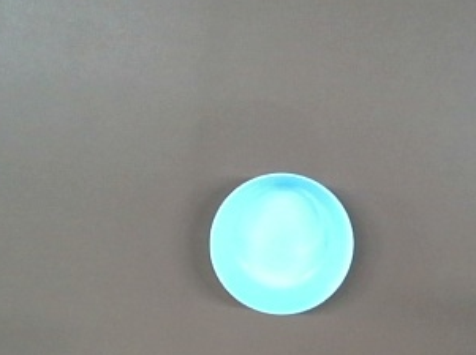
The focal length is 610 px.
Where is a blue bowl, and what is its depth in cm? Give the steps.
Location: (282, 243)
Opposite edges: (208, 236), (353, 252)
Apparent size = √((353 − 208)² + (252 − 236)²) = 146 px
Physical size ≈ 12.3 cm
Distance = focal length × physical size ÷ apparent size = 610 × 12.3 ÷ 146 = 51.4 cm
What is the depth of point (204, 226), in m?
0.544
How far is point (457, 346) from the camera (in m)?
0.562
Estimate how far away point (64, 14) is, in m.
0.511
